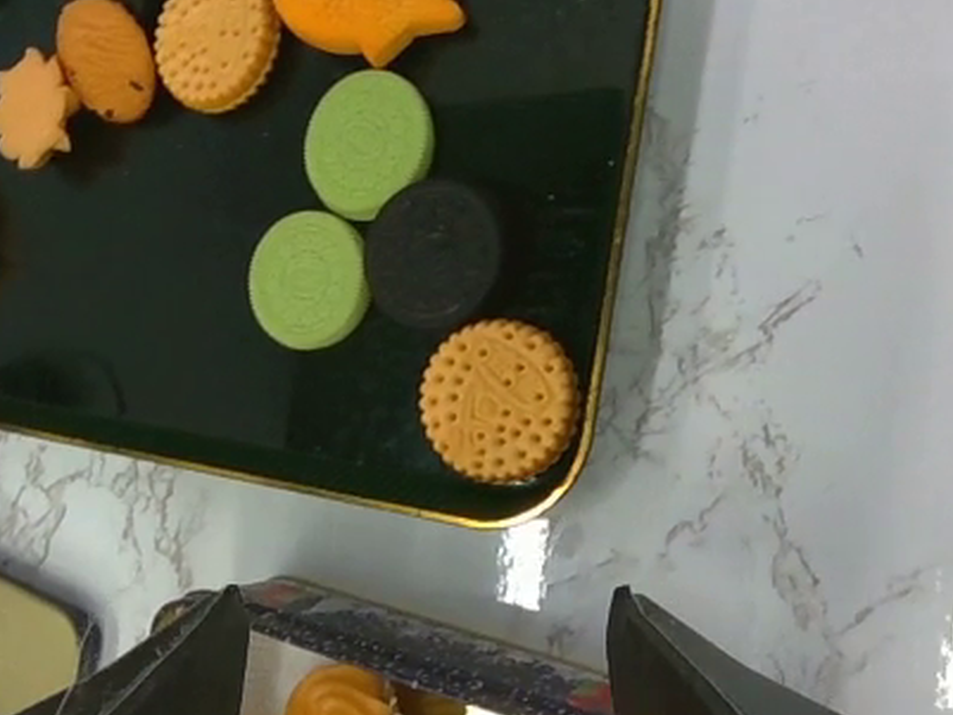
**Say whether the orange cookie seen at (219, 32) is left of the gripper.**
Yep

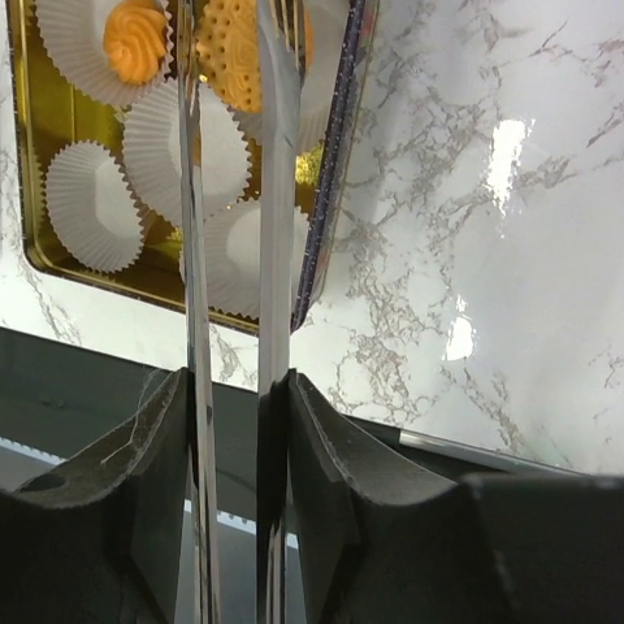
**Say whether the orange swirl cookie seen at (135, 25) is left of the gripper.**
Yep

